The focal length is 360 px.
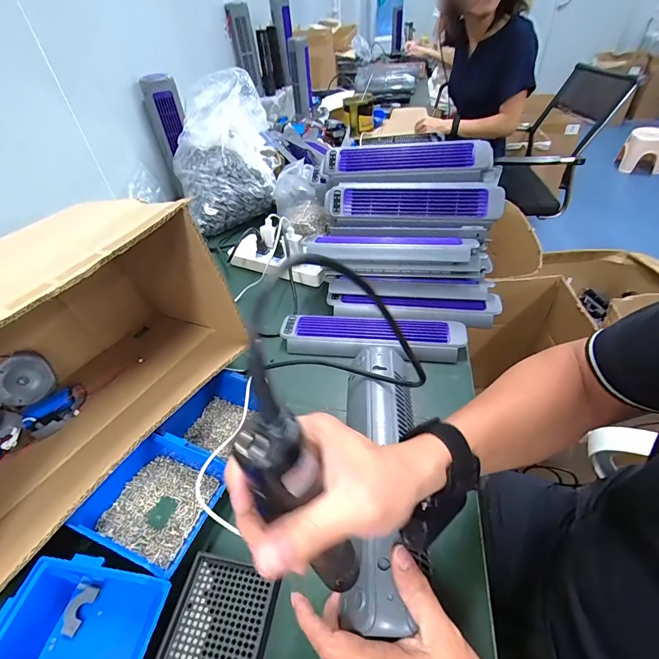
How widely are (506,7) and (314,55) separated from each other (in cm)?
104.2

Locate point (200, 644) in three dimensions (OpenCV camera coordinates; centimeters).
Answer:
(-12.0, 29.4, 33.8)

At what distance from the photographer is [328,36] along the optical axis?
1918mm

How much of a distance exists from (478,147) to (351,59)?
5.855 ft

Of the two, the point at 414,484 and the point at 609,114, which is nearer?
the point at 414,484

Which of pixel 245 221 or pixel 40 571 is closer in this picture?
pixel 40 571

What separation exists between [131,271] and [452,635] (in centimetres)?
65.8

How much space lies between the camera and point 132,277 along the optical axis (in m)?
0.641

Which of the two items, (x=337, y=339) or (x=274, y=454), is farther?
(x=337, y=339)

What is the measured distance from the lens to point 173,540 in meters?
0.396

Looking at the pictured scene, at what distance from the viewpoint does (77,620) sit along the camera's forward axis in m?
0.359

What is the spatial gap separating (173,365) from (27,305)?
27.1 centimetres

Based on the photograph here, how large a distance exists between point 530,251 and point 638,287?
25.96 inches

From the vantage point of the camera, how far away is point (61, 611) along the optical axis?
366 millimetres

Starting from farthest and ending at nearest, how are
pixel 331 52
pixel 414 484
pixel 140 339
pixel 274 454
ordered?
pixel 331 52 > pixel 140 339 > pixel 414 484 > pixel 274 454

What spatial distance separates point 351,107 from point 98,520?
157.8 cm

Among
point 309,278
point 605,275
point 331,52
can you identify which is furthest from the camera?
point 331,52

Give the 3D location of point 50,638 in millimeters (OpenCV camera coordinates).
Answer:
(-271, 300, 353)

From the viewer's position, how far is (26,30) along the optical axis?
5.669 ft

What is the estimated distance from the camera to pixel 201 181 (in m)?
0.895

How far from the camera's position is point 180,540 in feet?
1.291

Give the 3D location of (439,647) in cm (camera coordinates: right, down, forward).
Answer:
(8.1, 23.3, 26.7)

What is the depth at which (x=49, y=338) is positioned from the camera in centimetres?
57.6
